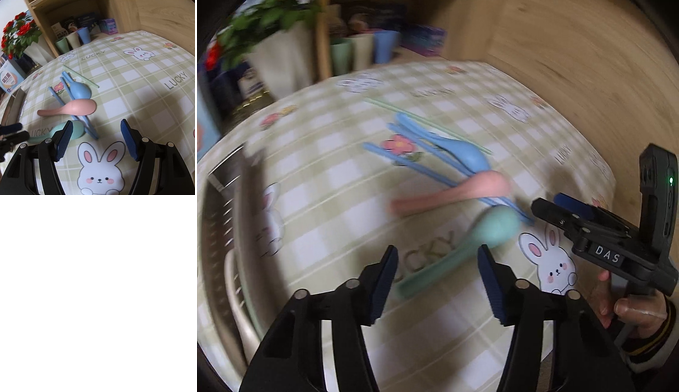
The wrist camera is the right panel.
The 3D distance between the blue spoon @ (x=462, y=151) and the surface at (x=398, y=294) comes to 17 centimetres.
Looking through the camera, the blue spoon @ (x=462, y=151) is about 21 centimetres away.
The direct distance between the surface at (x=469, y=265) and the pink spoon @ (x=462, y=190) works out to 8 centimetres.
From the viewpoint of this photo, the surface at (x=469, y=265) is 16 centimetres away.
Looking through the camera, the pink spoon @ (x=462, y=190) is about 19 centimetres away.
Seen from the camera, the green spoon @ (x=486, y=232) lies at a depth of 17 centimetres.
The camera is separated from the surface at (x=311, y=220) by 15 centimetres.
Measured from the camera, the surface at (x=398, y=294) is 14 centimetres away.
